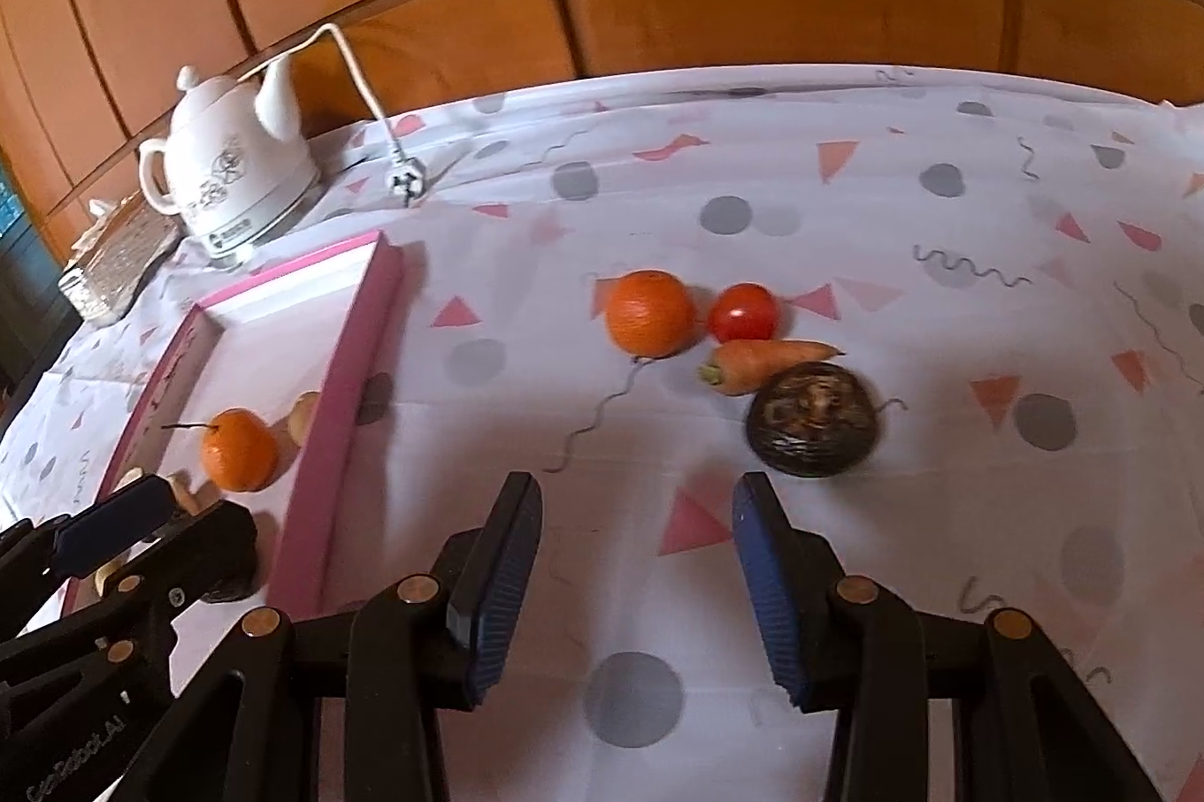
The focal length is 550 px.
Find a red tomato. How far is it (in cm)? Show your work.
Location: (743, 315)
Endpoints: (709, 314), (778, 309)
Span in pixels = sqrt((778 - 709)^2 + (314 - 309)^2) = 69 px
Real span: about 2.9 cm
Distance = focal length * real span / span in pixels = 550 * 2.9 / 69 = 23.1 cm
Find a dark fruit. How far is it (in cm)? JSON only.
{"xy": [812, 423], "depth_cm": 17.4}
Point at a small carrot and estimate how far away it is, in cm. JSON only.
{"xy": [738, 366], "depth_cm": 20.5}
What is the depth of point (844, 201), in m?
0.290
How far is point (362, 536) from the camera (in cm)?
18.7
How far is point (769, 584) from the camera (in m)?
0.085
